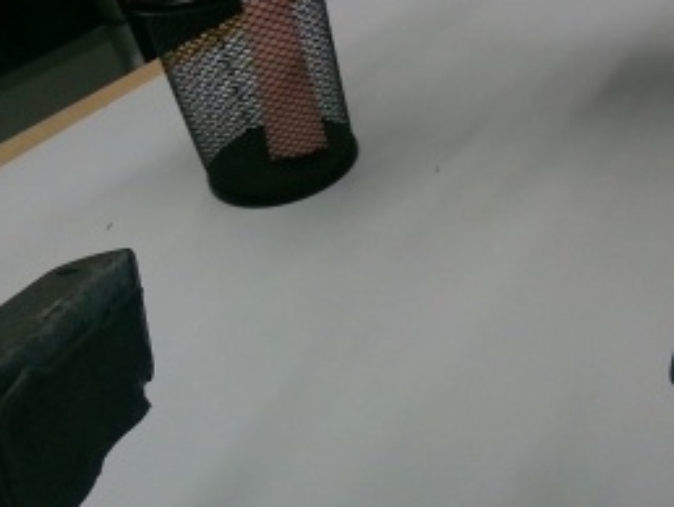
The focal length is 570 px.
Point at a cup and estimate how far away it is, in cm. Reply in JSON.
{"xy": [259, 95], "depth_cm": 25.1}
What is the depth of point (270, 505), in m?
0.164
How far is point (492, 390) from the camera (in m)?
0.180
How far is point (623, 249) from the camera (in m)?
0.218
